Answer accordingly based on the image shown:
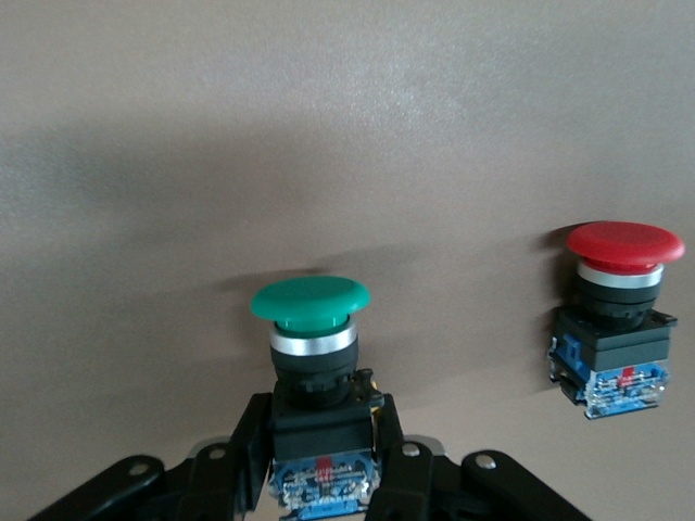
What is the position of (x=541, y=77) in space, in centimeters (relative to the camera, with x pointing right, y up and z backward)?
(7.2, 7.0, -15.7)

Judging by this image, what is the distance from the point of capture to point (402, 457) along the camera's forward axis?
0.113m

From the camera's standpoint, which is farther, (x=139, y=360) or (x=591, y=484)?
(x=591, y=484)

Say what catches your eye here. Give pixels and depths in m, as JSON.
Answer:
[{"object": "green-capped button", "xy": [313, 359], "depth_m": 0.132}, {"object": "red-capped button", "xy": [618, 315], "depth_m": 0.162}]

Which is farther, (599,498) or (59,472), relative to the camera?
(599,498)

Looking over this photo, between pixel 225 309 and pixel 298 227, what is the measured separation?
45 millimetres

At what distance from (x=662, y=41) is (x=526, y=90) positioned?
0.056 m

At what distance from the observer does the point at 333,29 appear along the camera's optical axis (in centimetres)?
14.4

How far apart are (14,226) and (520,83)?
7.56 inches

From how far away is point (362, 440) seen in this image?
0.137 metres

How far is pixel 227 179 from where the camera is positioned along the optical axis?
6.04 inches

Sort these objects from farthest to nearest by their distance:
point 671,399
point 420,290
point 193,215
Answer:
point 671,399, point 420,290, point 193,215

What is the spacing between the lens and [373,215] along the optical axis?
164mm

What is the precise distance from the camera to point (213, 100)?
14.5cm

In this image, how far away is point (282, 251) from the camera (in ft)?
0.538

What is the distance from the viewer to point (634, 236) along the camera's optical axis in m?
0.162

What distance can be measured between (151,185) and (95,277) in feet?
0.139

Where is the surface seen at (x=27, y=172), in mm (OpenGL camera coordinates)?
(-112, 31, -144)
